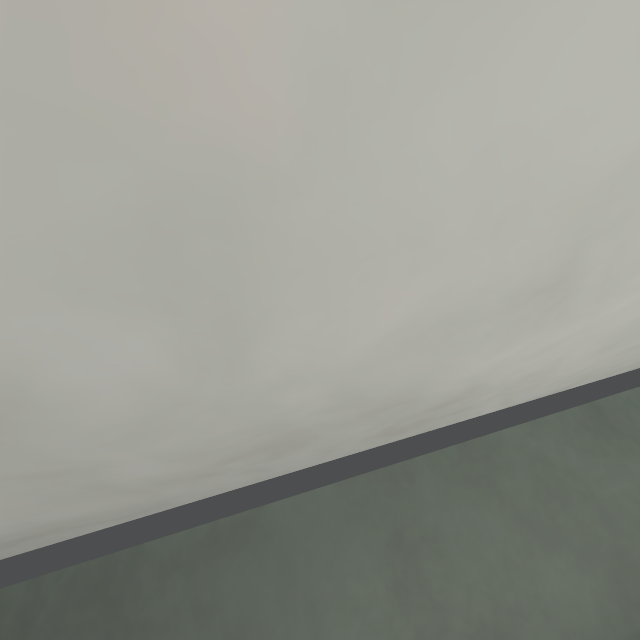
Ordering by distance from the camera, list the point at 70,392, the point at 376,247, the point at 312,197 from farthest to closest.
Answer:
the point at 70,392, the point at 376,247, the point at 312,197

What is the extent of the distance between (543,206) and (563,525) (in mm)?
1368

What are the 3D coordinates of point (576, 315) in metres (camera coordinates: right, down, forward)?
(0.506, -0.009, 0.553)

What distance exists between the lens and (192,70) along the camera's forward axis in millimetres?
133

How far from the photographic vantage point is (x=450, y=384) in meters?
0.709

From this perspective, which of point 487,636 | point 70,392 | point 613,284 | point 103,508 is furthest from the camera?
point 487,636

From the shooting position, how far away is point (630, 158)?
0.255 meters

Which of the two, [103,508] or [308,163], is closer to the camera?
[308,163]

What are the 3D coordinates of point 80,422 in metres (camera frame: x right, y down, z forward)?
(-0.311, 0.133, 0.365)

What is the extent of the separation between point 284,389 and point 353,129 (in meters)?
0.374

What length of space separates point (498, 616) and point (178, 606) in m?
1.027

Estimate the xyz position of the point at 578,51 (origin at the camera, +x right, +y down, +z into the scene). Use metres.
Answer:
(0.158, -0.164, 0.172)

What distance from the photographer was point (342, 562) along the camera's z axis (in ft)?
3.178

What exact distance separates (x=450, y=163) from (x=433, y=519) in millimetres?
1249

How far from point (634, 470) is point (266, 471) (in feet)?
4.987

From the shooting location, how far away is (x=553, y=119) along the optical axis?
0.668 ft

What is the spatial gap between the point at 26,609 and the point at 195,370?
4.133 ft

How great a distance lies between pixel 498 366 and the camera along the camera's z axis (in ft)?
2.285

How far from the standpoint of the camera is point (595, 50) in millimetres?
174

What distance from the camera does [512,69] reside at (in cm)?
17.0

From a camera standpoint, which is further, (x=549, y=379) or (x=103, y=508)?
(x=549, y=379)

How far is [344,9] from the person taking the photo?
0.428ft

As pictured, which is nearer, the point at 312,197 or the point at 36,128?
the point at 36,128
